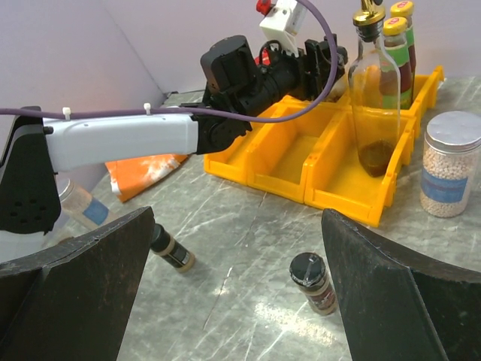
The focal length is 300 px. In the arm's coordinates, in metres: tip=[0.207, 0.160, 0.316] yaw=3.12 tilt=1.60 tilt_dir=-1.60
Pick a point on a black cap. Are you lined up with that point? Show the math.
Black cap: at (308, 267)
Going straight down, the gripper lands at: (336, 349)
Gap right in the picture: about -0.003 m
Gap up in the picture: about 0.063 m
Picture right, in the arm's axes = (cos(yaw), sin(yaw)) = (cos(3.12), sin(3.12)) = (-1.000, 0.022)
Picture up, in the arm's axes = (-sin(yaw), cos(yaw)) = (-0.022, -1.000)
Move = gap right * picture right + gap up * picture up = -0.003 * (-1.000, 0.022) + 0.063 * (-0.022, -1.000) = (0.002, -0.063) m
New position = tip + move = (0.207, 0.160) + (0.002, -0.063) = (0.209, 0.097) m
Length of the move = sqrt(0.002^2 + (-0.063)^2) = 0.063 m
Lined up (within 0.02 m)? 0.063 >= 0.02, so no
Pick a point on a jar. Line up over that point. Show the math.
Jar: at (453, 133)
Going straight down, the gripper lands at: (336, 349)
Gap right in the picture: about 0.184 m
Gap up in the picture: about 0.173 m
Picture right, in the arm's axes = (cos(yaw), sin(yaw)) = (cos(3.12), sin(3.12)) = (-1.000, 0.022)
Picture up, in the arm's axes = (-sin(yaw), cos(yaw)) = (-0.022, -1.000)
Move = gap right * picture right + gap up * picture up = 0.184 * (-1.000, 0.022) + 0.173 * (-0.022, -1.000) = (-0.188, -0.169) m
New position = tip + move = (0.207, 0.160) + (-0.188, -0.169) = (0.019, -0.009) m
Length of the move = sqrt((-0.188)^2 + (-0.169)^2) = 0.253 m
Lined up already (within 0.02 m)? 0.253 >= 0.02, so no
